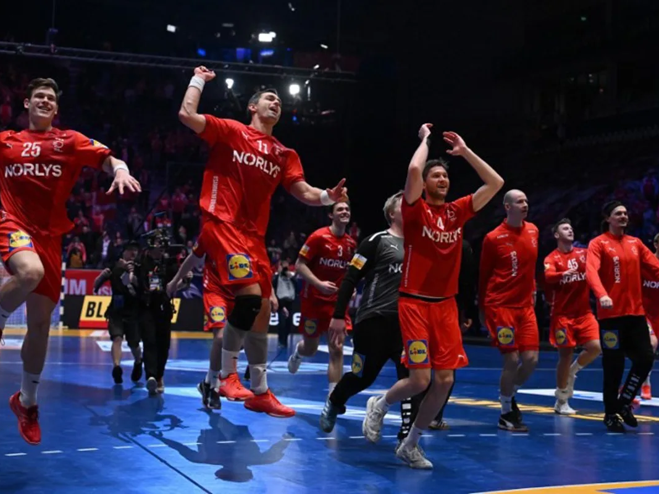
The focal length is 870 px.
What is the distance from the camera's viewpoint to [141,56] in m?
24.9

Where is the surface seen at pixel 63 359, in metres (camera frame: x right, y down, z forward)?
(-4.56, 1.93, 14.99)

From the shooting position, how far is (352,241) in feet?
34.2

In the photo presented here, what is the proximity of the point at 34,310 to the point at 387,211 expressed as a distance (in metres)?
3.40

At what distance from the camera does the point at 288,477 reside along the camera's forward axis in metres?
6.10

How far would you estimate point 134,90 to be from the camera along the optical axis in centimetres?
3158

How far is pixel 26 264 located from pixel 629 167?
24.5 m

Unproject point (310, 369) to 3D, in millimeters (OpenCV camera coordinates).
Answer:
(-317, 2095, 14914)

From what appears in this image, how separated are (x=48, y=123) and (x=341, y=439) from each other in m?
3.66

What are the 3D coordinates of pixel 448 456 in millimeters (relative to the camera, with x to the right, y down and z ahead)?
(972, 1714, 7157)

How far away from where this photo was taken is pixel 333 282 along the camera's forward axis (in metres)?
10.2

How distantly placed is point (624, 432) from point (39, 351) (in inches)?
222

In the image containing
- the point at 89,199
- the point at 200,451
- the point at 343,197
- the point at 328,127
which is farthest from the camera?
the point at 328,127

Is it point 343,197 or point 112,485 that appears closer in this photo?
point 112,485

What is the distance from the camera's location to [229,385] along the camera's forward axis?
23.8ft

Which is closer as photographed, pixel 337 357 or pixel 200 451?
pixel 200 451

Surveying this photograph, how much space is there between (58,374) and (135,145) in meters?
18.9

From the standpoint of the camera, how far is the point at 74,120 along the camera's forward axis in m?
29.6

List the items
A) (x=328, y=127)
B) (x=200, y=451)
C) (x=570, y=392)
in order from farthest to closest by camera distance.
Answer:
1. (x=328, y=127)
2. (x=570, y=392)
3. (x=200, y=451)

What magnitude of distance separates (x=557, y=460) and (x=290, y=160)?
3288 millimetres

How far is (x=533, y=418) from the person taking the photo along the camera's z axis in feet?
31.5

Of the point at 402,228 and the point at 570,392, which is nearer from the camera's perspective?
the point at 402,228

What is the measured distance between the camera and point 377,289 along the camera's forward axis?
26.0ft
